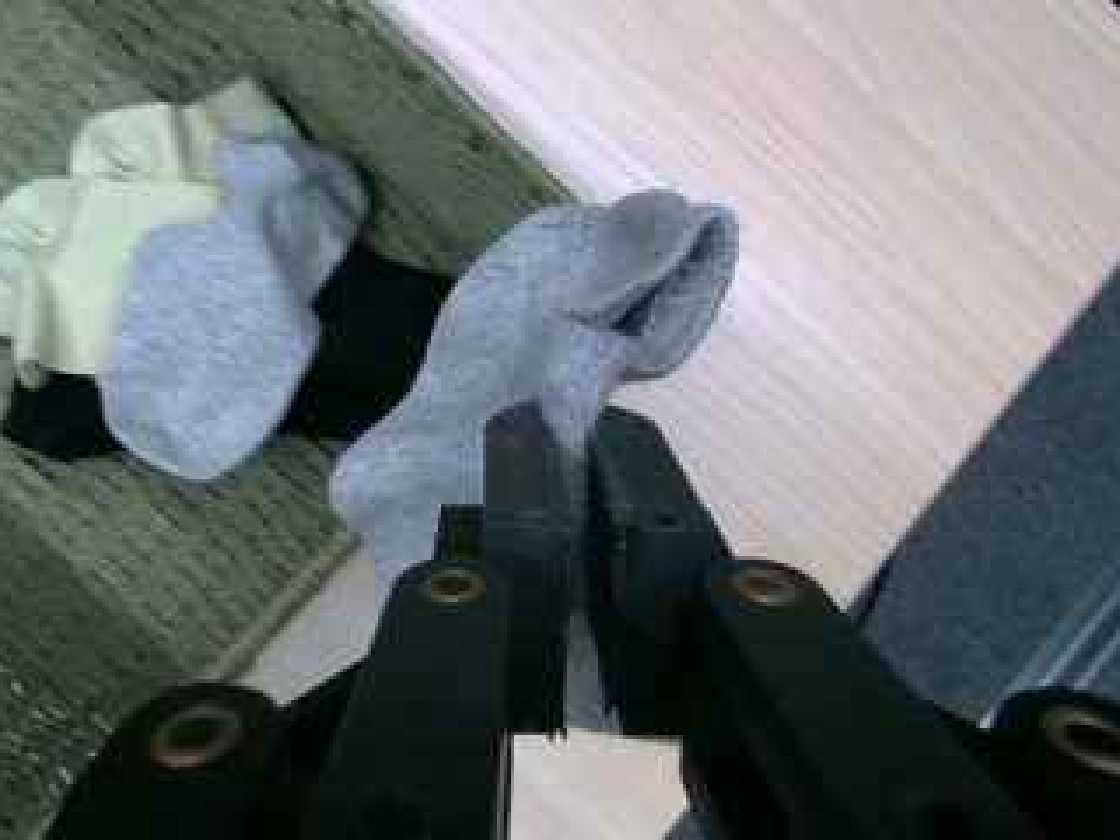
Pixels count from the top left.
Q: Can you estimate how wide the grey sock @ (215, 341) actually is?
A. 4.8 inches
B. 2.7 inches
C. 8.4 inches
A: B
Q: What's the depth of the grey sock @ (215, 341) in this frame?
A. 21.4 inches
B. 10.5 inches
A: B
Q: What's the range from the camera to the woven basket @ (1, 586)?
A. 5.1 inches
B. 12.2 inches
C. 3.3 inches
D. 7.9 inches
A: B
